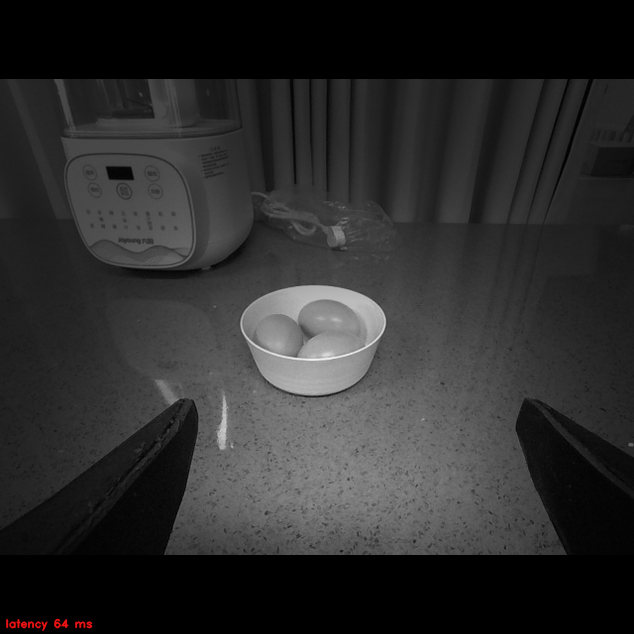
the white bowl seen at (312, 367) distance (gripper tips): 0.184m
